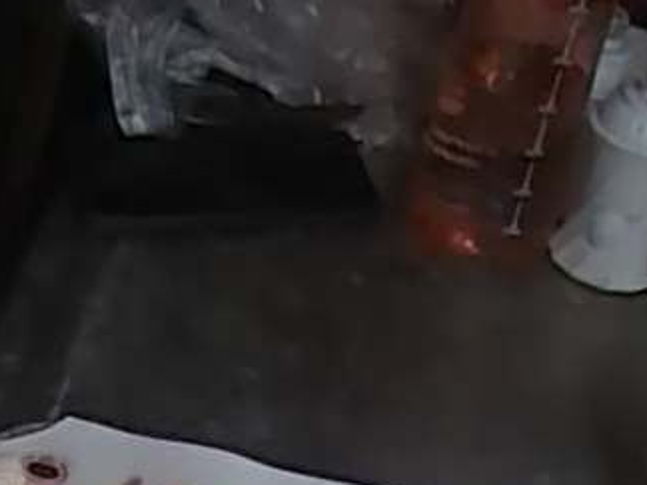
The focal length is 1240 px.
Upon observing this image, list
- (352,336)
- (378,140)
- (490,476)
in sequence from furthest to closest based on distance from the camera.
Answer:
(378,140) > (352,336) > (490,476)

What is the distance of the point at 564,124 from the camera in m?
0.65

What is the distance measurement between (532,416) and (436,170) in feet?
0.62

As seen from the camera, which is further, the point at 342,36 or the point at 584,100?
the point at 342,36

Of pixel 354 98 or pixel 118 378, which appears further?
pixel 354 98

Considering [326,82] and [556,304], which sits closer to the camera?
[556,304]

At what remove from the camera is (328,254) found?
658 mm

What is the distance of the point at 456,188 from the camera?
27.49 inches

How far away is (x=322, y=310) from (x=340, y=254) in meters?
0.05

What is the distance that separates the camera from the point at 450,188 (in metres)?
0.70

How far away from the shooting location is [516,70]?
2.171 ft

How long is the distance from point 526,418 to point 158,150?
0.823ft

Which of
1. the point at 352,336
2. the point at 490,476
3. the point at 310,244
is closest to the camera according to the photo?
the point at 490,476

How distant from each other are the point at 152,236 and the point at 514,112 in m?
0.21

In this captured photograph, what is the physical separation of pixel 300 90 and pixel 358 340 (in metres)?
0.23

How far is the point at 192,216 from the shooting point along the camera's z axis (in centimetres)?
65.3

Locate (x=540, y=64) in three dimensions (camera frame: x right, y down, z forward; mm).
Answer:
(113, -93, 653)

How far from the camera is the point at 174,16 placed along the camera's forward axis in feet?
2.26

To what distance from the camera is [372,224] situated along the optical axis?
0.68 metres

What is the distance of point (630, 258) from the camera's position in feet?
2.13

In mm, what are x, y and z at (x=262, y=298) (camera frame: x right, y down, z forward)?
(-31, 28, 623)

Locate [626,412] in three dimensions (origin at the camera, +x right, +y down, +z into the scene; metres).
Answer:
(0.136, 0.076, 0.575)

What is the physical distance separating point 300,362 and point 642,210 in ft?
0.63
